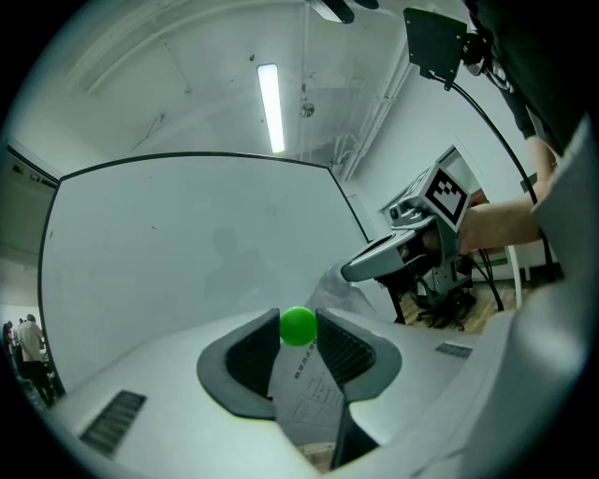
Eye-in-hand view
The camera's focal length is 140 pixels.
Q1. Could you figure out which of the spot at pixel (281,131) and the spot at pixel (378,294) is farther away? Tell me briefly.
A1. That's the spot at pixel (281,131).

Q2. Which is more close to camera, the green ball magnet at pixel (298,326) or the spot at pixel (197,181)? Tell me briefly.
A2. That would be the green ball magnet at pixel (298,326).

Q3. how far away is the spot at pixel (318,257) from the camera in this shot
Tell me briefly.
A3. 438 mm from the camera.

Q4. Camera-to-spot at pixel (241,270) range? Tell me briefly.
A4. Approximately 303 mm.

Q5. How far away from the viewer does the spot at pixel (397,136) sit? Tell me briefly.
A5. Approximately 2120 mm.

